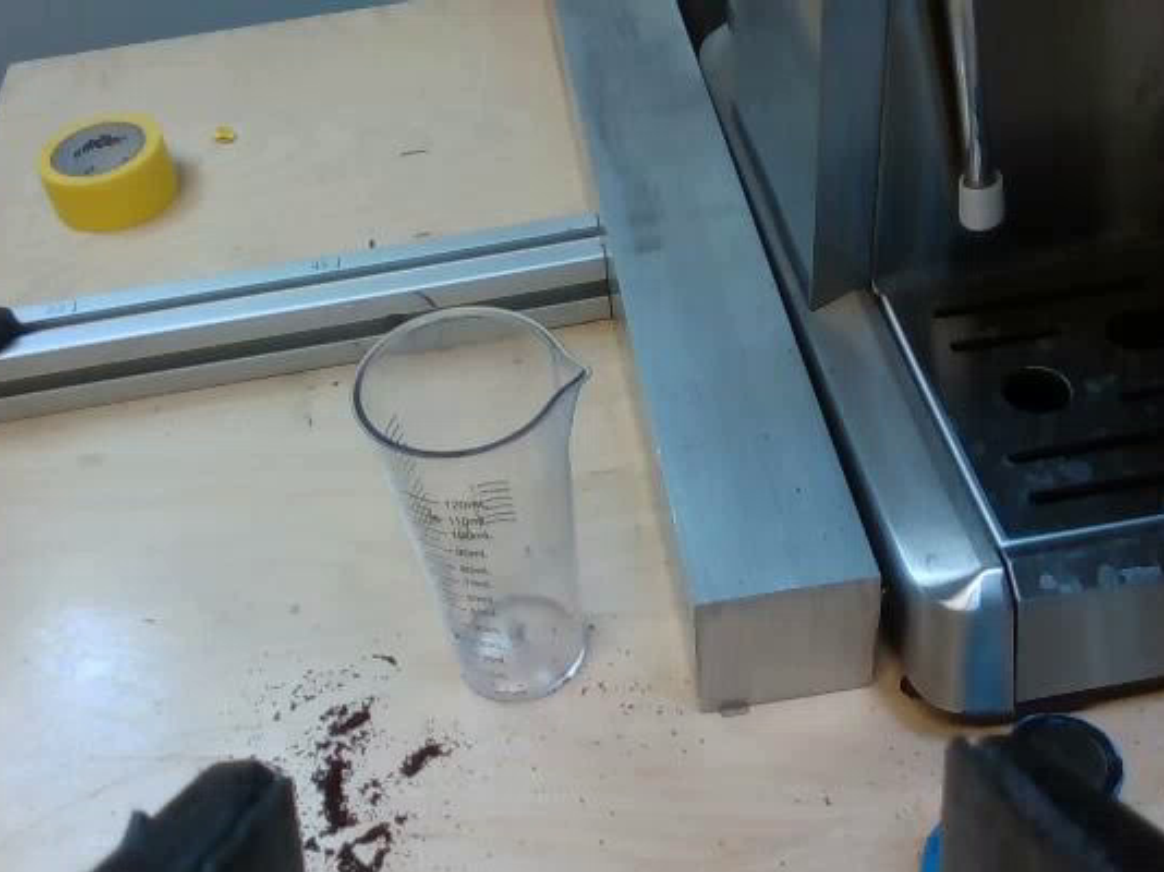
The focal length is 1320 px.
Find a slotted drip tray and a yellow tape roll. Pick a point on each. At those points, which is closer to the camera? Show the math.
Slotted drip tray: at (1095, 380), depth ≈ 38.2 cm
Yellow tape roll: at (107, 173), depth ≈ 57.4 cm
Compare the depths: 38.2 < 57.4
Closer to the camera: slotted drip tray
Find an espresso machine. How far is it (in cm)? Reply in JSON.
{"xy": [1003, 190], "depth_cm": 39.8}
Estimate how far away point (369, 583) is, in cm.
43.5
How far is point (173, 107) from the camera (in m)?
0.650
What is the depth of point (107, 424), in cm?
50.1
